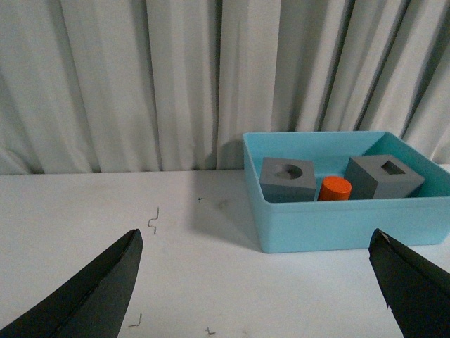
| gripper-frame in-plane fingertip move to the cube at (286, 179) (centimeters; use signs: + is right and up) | (+9.0, -16.5) |
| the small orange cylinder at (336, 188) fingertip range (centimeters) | 37.6 |
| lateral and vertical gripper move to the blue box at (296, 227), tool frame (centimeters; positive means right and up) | (+9.1, -19.1) |
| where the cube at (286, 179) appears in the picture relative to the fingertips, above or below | above |
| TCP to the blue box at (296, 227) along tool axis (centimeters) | 22.4 |
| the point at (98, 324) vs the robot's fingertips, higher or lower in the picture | lower |
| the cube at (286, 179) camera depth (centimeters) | 45.1 |
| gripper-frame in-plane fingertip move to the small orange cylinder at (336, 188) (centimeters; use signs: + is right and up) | (+16.7, -17.1) |
